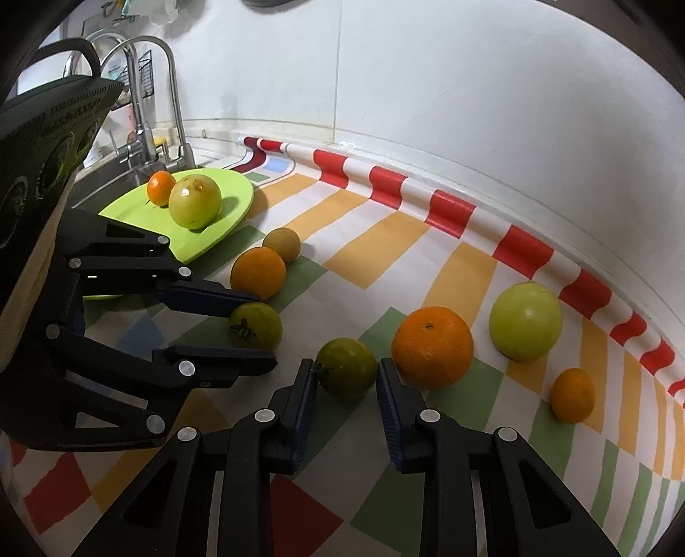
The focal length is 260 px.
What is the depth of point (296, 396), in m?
0.089
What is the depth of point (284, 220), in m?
0.226
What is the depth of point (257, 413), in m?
0.077
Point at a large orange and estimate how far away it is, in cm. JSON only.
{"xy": [431, 343], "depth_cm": 11.3}
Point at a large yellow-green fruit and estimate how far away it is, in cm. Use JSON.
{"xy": [526, 320], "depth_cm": 12.4}
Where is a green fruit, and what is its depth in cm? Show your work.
Pixel: (346, 362)
Endpoints: (346, 338), (346, 398)
Apparent size = 398 - 338 = 60 px
Physical size ≈ 2.7 cm
Distance from the camera = focal length * physical size / apparent size = 260 * 2.7 / 60 = 11.7 cm
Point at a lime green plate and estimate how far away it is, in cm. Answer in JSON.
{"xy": [132, 208], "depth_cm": 22.8}
